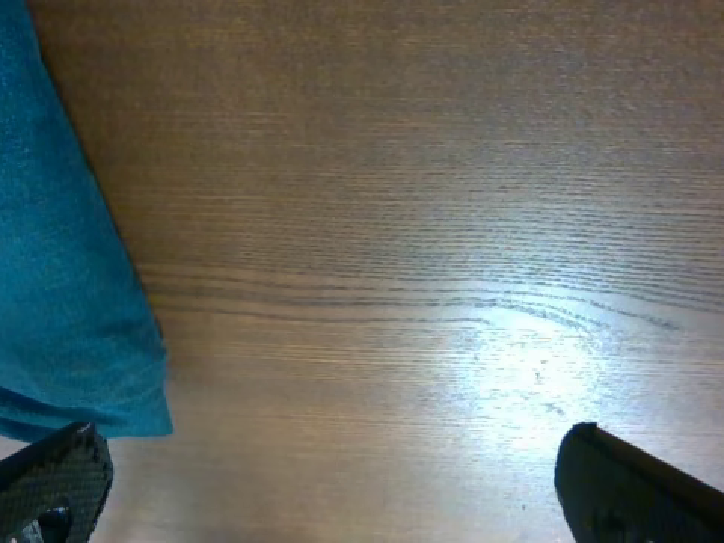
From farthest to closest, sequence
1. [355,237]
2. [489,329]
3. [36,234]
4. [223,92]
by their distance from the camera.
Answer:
1. [489,329]
2. [355,237]
3. [223,92]
4. [36,234]

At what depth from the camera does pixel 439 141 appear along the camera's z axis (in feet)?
0.726

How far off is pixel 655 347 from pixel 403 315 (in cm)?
13.9

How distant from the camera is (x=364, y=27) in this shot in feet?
0.654

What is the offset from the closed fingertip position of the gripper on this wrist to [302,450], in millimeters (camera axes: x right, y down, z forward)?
(-32, 79, 216)

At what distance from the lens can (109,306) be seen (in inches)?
8.46

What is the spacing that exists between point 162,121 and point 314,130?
6.9 cm

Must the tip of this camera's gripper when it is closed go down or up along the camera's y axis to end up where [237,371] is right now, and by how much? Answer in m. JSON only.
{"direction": "down", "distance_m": 0.024}

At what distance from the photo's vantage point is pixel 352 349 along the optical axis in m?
0.274

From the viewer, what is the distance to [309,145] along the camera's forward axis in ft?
0.725

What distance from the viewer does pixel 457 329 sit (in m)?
0.268

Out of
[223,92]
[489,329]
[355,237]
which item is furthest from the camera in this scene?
[489,329]

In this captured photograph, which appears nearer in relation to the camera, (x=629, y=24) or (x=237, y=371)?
(x=629, y=24)

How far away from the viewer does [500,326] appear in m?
0.267

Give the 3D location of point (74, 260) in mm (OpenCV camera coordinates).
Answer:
(-120, -5, 196)

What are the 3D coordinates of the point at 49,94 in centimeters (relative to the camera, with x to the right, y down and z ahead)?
(-12.2, -6.9, 18.2)

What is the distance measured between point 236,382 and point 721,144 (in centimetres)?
26.9

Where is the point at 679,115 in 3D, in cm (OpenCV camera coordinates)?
(13.6, -6.7, 21.8)

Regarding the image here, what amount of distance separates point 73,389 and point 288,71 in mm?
178

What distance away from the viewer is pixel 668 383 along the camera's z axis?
0.940 feet

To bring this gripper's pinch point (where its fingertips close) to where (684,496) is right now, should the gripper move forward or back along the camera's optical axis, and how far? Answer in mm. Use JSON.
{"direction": "back", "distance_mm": 28}

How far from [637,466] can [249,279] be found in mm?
204

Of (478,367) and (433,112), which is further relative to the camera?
(478,367)

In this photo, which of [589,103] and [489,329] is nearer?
[589,103]

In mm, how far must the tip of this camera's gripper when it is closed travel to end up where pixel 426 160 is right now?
160

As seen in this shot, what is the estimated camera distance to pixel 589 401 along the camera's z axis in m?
0.293

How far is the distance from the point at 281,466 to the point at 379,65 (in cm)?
24.9
